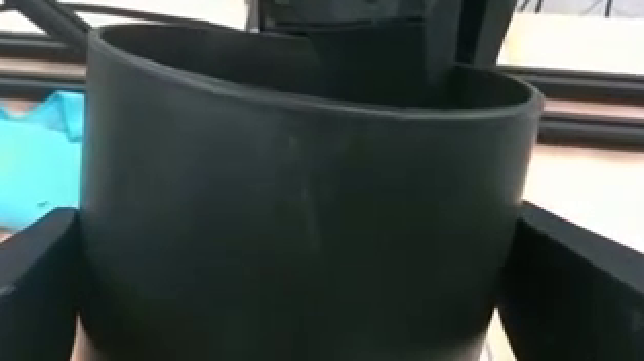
The depth at the point at (304, 50) is 134 millimeters.
The point at (349, 152) is at a depth of 74 millimeters.
Of the point at (105, 89) and the point at (489, 25), nearest the camera position is the point at (105, 89).
The camera's distance to the point at (409, 46) comes out to 126 millimeters.
Measured from the camera, the point at (534, 308) is 96 millimeters away.
From where the picture was taken, the point at (238, 214) is about 77 millimeters away.
Measured point to point, the point at (489, 25) and the point at (238, 214) are 81 millimeters apart.
